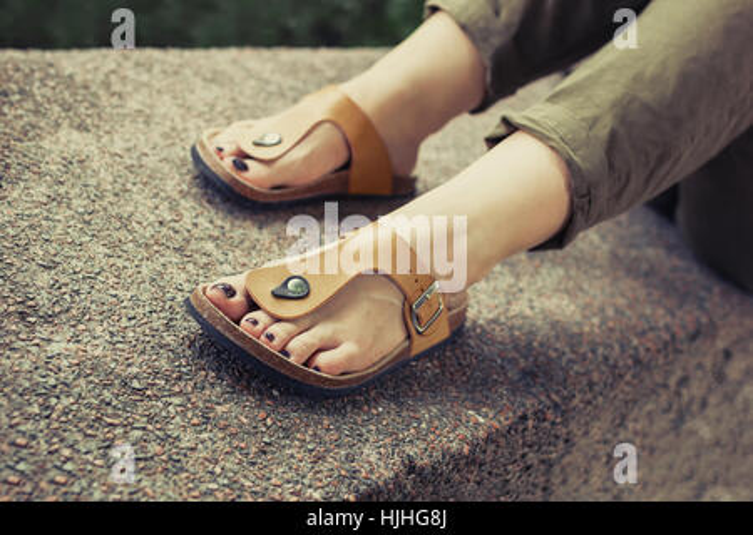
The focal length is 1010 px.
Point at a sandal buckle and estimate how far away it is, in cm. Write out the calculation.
Pixel: (420, 303)
Edges: (417, 331), (435, 281)
Apparent size = √((435 − 417)² + (331 − 281)²) = 53 px
True size ≈ 4.4 cm
Depth = focal length × true size / apparent size = 1010 × 4.4 / 53 = 83.8 cm
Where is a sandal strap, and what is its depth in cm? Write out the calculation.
Pixel: (337, 278)
Edges: (248, 273), (440, 295)
Apparent size = √((440 − 248)² + (295 − 273)²) = 193 px
True size ≈ 15.3 cm
Depth = focal length × true size / apparent size = 1010 × 15.3 / 193 = 80.1 cm
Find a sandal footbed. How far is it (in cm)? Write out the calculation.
Pixel: (290, 368)
Edges: (189, 311), (440, 345)
Apparent size = √((440 − 189)² + (345 − 311)²) = 253 px
True size ≈ 19.4 cm
Depth = focal length × true size / apparent size = 1010 × 19.4 / 253 = 77.4 cm
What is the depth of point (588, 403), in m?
0.940
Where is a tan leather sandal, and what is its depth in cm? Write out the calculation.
Pixel: (313, 296)
Edges: (199, 323), (464, 310)
Apparent size = √((464 − 199)² + (323 − 310)²) = 265 px
True size ≈ 20.7 cm
Depth = focal length × true size / apparent size = 1010 × 20.7 / 265 = 78.9 cm
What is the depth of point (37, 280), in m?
0.815
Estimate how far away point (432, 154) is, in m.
1.190
